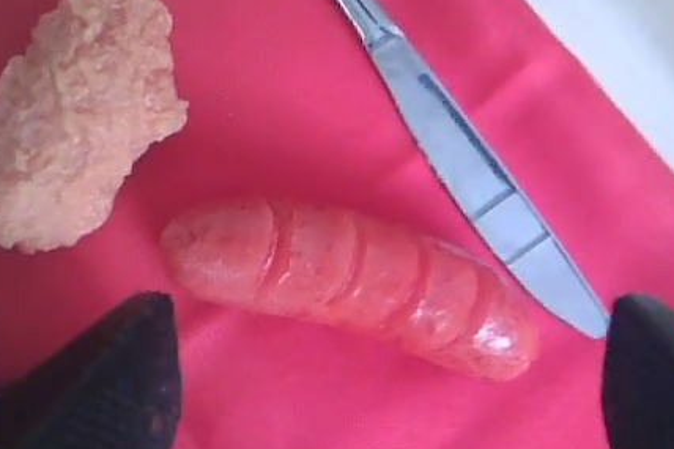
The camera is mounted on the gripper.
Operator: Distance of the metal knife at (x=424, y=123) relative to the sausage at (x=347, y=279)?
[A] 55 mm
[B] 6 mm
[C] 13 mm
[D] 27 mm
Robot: A
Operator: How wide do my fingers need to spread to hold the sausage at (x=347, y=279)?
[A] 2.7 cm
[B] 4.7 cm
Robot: A
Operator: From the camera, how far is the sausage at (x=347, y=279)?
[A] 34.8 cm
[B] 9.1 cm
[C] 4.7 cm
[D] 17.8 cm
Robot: D
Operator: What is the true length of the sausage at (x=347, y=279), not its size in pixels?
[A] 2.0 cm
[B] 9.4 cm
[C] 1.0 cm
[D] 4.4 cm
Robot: B
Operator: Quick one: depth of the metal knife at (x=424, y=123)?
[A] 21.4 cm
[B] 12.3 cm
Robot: A
